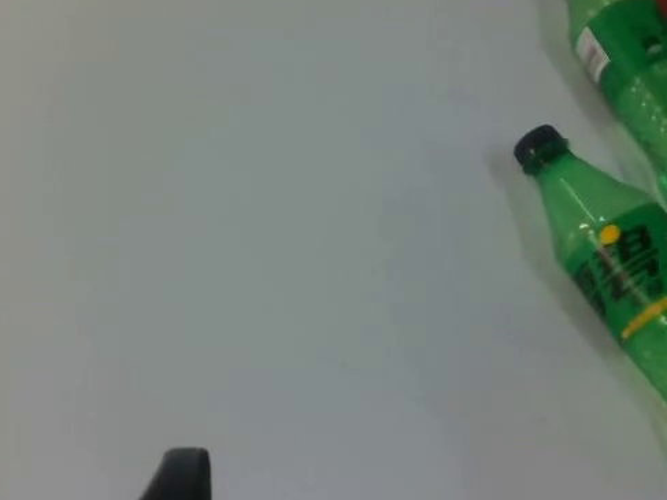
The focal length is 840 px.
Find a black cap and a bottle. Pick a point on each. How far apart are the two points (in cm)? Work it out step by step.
Black cap: pixel (544, 145), depth ≈ 51.9 cm
Bottle: pixel (617, 19), depth ≈ 56.6 cm
Offset in the image plane ≈ 11.2 cm
Depth offset = 56.6 − 51.9 = 4.7 cm
Total distance = √(offset in the image plane² + depth offset²) = √(11.2² + 4.7²) = 12.1 cm
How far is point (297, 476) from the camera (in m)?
0.441
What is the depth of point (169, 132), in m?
0.568
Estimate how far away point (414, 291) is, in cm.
50.6
